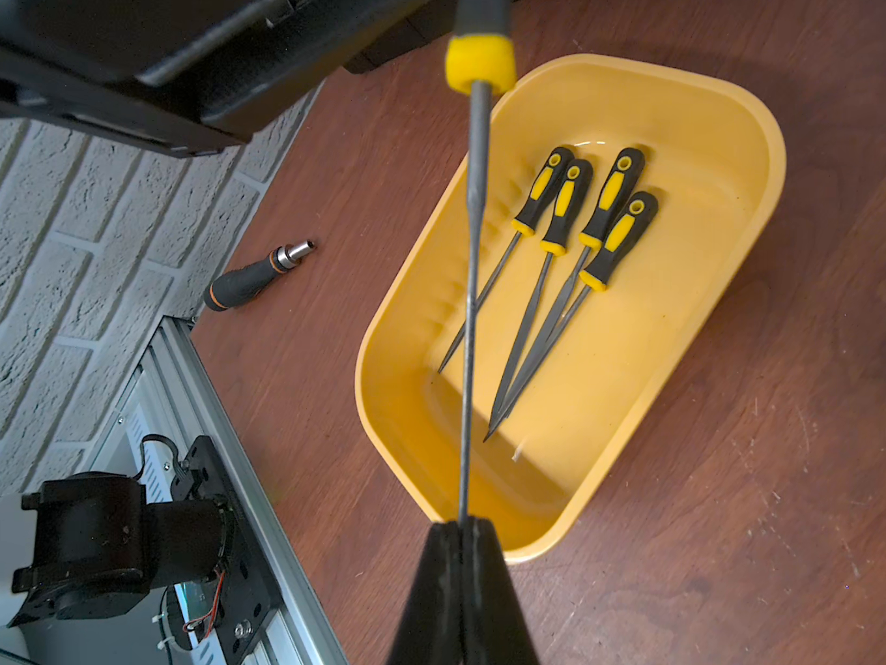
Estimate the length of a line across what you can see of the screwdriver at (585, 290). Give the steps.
True size ≈ 17.4 cm
Edges: (486, 438), (651, 194)
Size in pixels = √((651 - 486)² + (438 - 194)²) = 295 px
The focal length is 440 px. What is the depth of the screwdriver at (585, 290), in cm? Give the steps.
Distance = focal length · true size / size in pixels = 440 · 17.4 / 295 = 26.0 cm
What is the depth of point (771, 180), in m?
0.183
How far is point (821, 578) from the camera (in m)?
0.191
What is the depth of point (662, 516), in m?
0.228
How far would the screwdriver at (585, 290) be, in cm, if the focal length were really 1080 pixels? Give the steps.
Distance = focal length · true size / size in pixels = 1080 · 17.4 / 295 = 63.7 cm
